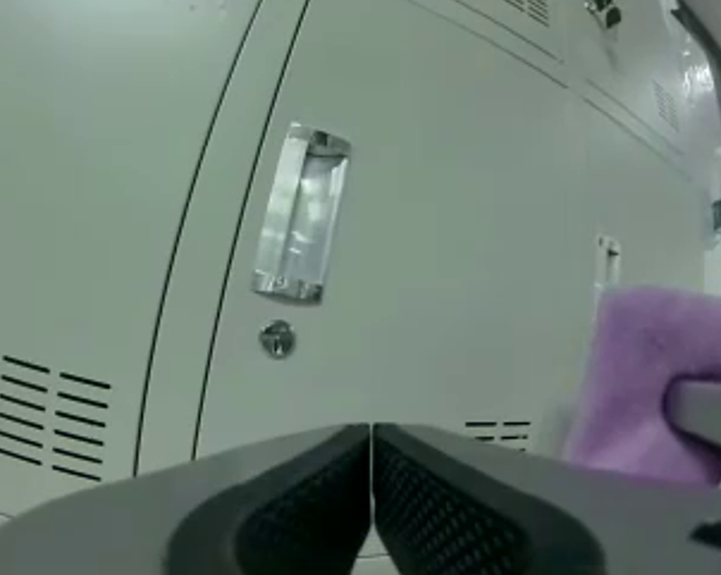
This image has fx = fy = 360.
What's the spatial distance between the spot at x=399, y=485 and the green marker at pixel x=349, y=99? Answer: I'd need a view that shows the green marker, and this one doesn't.
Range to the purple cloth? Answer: approximately 6.0 in
